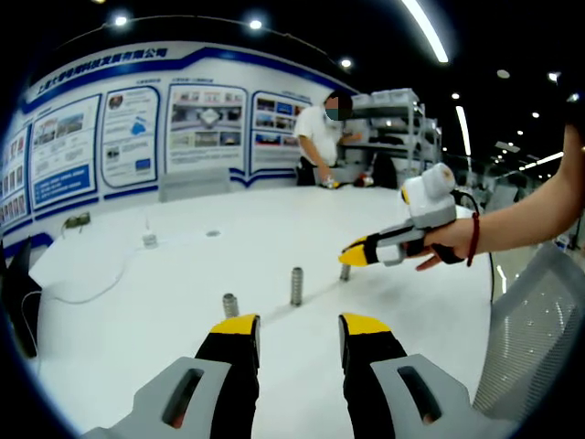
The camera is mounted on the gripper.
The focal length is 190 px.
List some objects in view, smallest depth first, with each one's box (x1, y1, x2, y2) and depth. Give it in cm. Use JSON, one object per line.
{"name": "metal spring", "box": [223, 294, 239, 318], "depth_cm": 17.6}
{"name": "metal spring", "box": [291, 267, 303, 306], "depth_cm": 23.4}
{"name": "metal spring", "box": [340, 264, 351, 282], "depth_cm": 31.1}
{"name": "small white device", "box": [143, 218, 157, 249], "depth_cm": 35.0}
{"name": "grey mesh chair", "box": [159, 168, 230, 202], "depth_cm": 90.9}

